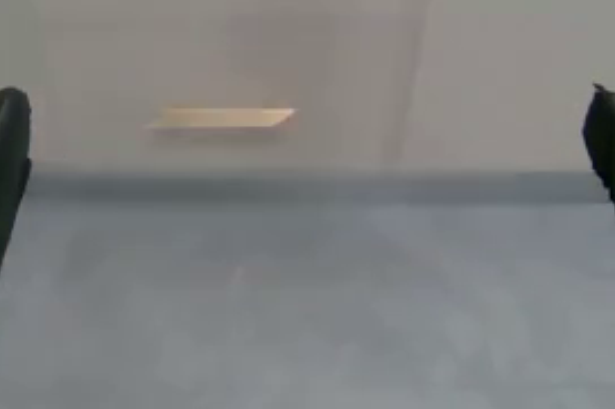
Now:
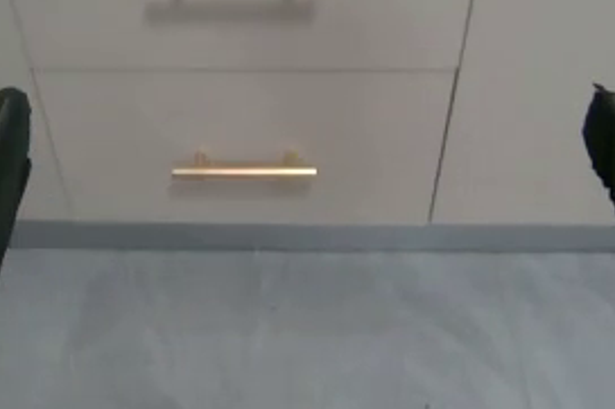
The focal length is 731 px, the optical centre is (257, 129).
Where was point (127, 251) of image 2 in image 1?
[111, 206]
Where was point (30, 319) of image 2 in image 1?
[21, 268]
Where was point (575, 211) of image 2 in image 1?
[524, 157]
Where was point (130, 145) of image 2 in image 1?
[115, 97]
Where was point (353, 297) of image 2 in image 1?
[323, 240]
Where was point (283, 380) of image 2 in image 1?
[260, 314]
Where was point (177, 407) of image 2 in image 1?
[162, 340]
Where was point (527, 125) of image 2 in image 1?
[478, 73]
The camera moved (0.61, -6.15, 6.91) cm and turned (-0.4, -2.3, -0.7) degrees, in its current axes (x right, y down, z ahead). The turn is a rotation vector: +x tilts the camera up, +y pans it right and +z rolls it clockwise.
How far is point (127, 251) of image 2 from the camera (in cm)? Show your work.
Same point in image 1: (111, 206)
Lens distortion: small
With the camera's turn undone = (111, 206) rotated by (0.4, 2.3, 0.7) degrees = (140, 199)
Disparity in y = 199 − 251 = -52 px
Pixels from centre = 199 − 129 = 70 px
Depth = (focal length × move down − pixels from centre × move ahead) ÷ disparity = (731 × (-6.15) − 70 × 6.91) ÷ (-52) = (-4495.65 − 483.7) ÷ (-52) = -4979.35 ÷ (-52) = 95.8 cm
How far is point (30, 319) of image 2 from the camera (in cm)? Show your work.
Same point in image 1: (21, 268)
Lens distortion: small
With the camera's turn undone = (21, 268) rotated by (0.4, 2.3, 0.7) degrees = (52, 258)
Disparity in y = 258 − 319 = -61 px
Pixels from centre = 258 − 129 = 129 px
Depth = (focal length × move down − pixels from centre × move ahead) ÷ disparity = (731 × (-6.15) − 129 × 6.91) ÷ (-61) = (-4495.65 − 891.39) ÷ (-61) = -5387.04 ÷ (-61) = 88.3 cm
